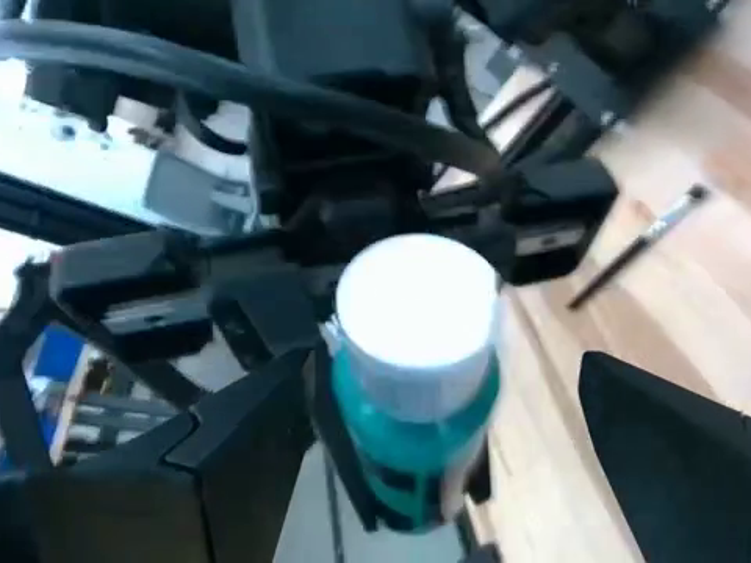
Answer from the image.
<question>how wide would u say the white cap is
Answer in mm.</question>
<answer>24 millimeters</answer>
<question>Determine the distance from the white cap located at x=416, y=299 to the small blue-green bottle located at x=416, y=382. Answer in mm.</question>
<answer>13 millimeters</answer>
